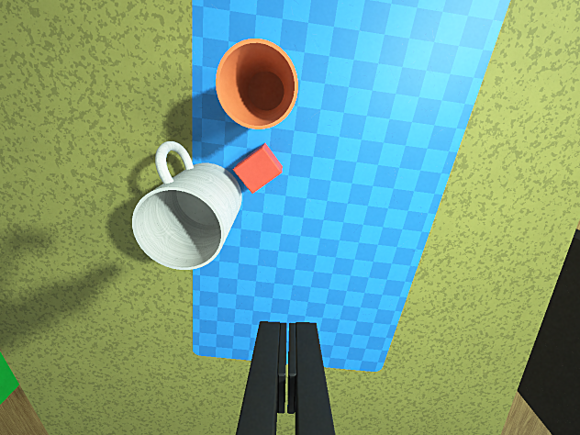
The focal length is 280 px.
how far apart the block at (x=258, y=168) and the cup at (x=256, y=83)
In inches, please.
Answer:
Roughly 3.8 inches.
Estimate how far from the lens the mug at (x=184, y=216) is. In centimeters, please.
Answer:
Approximately 38.0 centimeters.
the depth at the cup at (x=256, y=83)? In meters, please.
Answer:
I'd say 0.326 meters.
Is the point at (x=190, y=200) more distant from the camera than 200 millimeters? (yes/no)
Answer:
Yes
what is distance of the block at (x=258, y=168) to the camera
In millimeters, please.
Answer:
328 millimeters, roughly.
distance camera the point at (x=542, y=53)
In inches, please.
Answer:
Its depth is about 12.6 inches.
